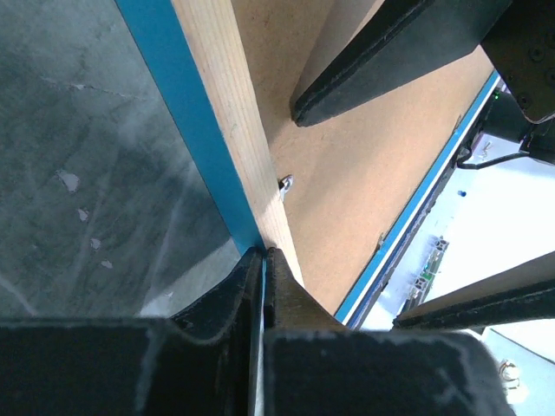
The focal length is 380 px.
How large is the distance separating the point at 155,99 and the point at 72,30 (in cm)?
2.6

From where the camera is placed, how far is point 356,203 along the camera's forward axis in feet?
0.859

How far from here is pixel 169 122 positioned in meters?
0.105

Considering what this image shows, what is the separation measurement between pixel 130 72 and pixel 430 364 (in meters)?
0.088

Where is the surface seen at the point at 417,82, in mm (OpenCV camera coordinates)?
(97, -87, 258)

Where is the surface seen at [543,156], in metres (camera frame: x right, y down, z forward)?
(0.351, -0.068, 0.487)

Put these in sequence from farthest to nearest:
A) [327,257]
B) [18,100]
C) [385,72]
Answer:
1. [327,257]
2. [385,72]
3. [18,100]

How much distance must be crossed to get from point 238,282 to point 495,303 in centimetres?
7.0

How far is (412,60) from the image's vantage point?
4.86 inches

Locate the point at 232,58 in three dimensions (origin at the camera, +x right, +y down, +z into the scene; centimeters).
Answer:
(-1.0, -3.5, 8.7)

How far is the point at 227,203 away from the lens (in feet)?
0.425

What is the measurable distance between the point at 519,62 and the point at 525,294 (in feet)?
0.276

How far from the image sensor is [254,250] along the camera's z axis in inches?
5.37

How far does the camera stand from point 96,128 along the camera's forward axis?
89 mm

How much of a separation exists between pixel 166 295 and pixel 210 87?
0.082m

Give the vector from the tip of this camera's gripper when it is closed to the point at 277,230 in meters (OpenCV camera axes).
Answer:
(0.005, -0.010, -0.007)

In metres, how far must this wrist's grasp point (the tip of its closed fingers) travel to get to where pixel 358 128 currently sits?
0.100

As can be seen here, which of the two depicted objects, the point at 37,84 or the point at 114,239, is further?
the point at 114,239

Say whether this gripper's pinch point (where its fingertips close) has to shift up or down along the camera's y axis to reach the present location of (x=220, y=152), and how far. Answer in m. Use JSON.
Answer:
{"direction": "up", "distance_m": 0.034}

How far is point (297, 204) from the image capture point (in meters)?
0.185

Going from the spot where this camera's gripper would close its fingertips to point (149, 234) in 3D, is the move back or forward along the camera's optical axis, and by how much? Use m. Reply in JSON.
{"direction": "back", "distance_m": 0.032}

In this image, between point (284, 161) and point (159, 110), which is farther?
point (284, 161)

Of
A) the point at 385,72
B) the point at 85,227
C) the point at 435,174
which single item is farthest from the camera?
the point at 435,174

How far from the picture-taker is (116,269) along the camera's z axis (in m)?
0.112

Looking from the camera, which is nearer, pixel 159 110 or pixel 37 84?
pixel 37 84

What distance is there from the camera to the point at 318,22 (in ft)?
0.432
